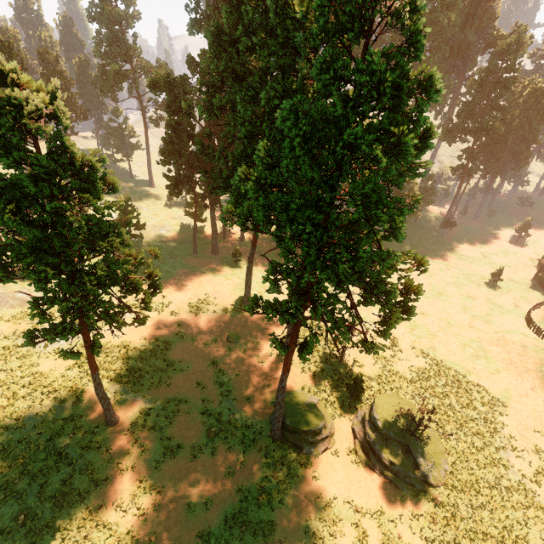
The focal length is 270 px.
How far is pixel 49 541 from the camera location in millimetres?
16516

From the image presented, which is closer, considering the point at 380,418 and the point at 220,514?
the point at 220,514

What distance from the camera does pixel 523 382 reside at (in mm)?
30219

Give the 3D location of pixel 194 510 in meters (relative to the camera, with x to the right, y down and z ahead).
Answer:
(-5.41, 16.57, 18.91)

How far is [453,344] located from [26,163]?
43.7 metres

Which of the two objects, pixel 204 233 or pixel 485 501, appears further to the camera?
pixel 204 233

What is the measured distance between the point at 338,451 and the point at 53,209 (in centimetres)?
2626

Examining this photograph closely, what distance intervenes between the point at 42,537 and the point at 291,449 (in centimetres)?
1696

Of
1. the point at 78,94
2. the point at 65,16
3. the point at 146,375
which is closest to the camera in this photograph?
the point at 146,375

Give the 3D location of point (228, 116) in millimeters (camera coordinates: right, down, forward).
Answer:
(-3918, -13884, 24344)

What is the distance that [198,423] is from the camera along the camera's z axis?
23562 millimetres

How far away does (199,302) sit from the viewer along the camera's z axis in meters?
37.1

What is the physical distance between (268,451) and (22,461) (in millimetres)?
17486

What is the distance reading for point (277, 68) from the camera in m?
16.2

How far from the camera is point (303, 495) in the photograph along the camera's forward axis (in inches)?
805

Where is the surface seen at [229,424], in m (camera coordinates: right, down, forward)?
(-3.71, 13.44, 23.95)

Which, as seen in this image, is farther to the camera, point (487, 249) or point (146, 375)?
point (487, 249)

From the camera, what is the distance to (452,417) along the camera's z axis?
26.6 metres

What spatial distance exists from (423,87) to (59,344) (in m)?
35.3

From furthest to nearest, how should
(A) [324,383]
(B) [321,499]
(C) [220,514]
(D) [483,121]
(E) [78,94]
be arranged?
(E) [78,94] → (D) [483,121] → (A) [324,383] → (B) [321,499] → (C) [220,514]

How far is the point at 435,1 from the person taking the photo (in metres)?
54.3

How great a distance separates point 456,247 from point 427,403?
4553 cm

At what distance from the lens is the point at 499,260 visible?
2190 inches
